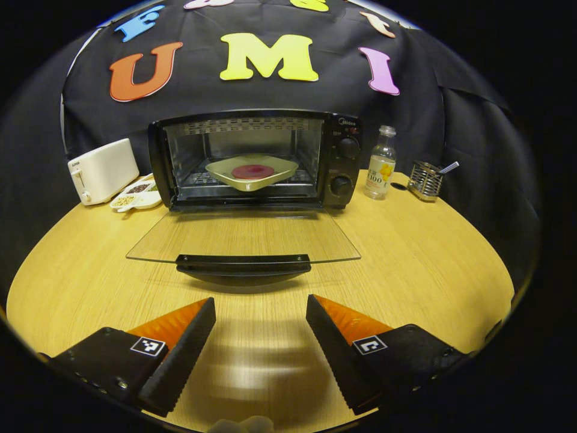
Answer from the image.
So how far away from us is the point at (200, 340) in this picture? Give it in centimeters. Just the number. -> 9.1
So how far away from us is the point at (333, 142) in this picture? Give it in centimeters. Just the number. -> 25.4
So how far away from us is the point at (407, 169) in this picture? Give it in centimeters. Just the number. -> 72.6
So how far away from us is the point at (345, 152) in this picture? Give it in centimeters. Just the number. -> 25.9
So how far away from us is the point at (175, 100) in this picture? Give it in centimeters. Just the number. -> 42.7
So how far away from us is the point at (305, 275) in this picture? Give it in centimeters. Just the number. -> 21.3
